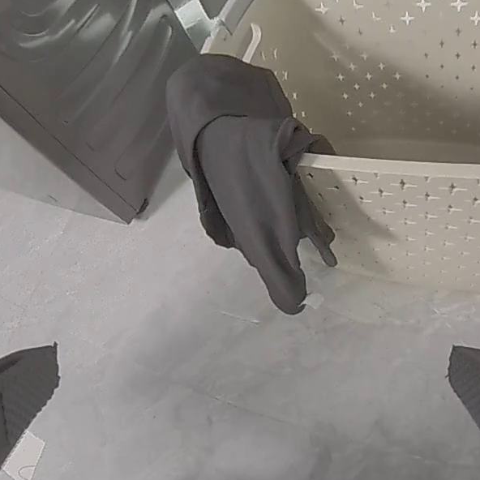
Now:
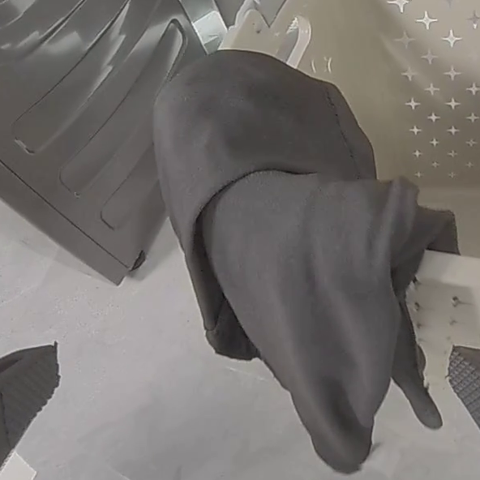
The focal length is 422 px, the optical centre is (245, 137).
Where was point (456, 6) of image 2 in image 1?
[361, 11]
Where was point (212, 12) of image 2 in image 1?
[192, 0]
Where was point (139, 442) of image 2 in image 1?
[152, 338]
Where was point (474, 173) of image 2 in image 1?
[394, 127]
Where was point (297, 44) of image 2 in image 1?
[252, 42]
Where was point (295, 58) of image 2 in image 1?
[249, 53]
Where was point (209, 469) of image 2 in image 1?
[205, 351]
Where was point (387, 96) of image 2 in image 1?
[322, 72]
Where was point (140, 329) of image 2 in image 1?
[148, 256]
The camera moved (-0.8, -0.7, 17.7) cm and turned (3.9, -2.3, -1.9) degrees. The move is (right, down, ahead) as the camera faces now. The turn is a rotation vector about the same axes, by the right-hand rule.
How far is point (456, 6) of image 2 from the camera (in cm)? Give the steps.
Match in image 1: (361, 11)
Lens distortion: too large to triangulate
Depth by eye ≈ 31.3 cm
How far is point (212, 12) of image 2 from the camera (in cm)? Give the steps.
Match in image 1: (192, 0)
Lens distortion: too large to triangulate
Depth by eye ≈ 81.1 cm
